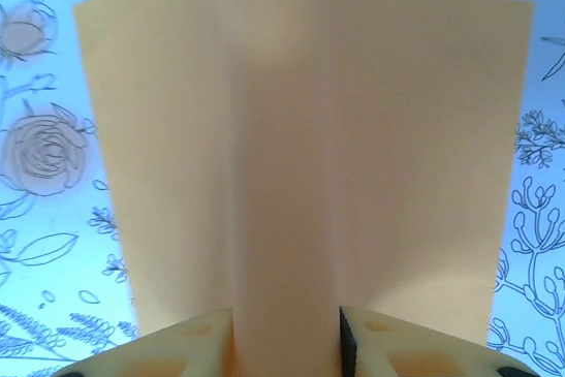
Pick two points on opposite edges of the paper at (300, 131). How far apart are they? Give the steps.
True size ~ 13.2 cm
Opposite edges: (99, 129), (513, 135)
Apparent size = sqrt((513 - 99)**2 + (135 - 129)**2) = 414 px
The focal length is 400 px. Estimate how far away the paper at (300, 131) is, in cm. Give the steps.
Depth = focal length * true size / apparent size = 400 * 13.2 / 414 = 12.8 cm
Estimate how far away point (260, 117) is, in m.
0.09
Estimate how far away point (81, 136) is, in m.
0.13
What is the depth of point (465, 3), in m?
0.13
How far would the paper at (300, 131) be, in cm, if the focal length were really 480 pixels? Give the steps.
Depth = focal length * true size / apparent size = 480 * 13.2 / 414 = 15.3 cm
